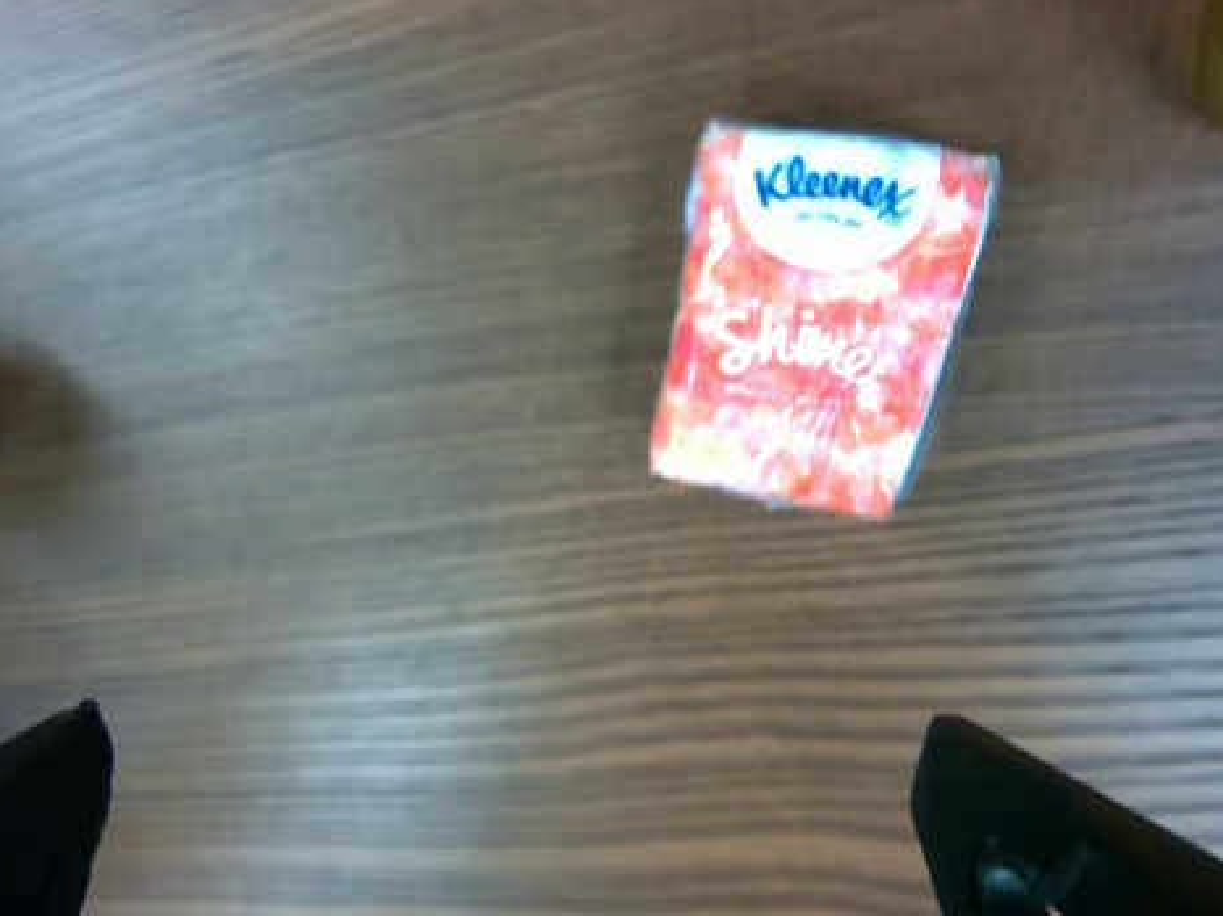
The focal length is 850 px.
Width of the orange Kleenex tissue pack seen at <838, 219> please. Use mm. 53 millimeters
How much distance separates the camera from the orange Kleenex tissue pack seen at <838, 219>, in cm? 16.0 centimeters
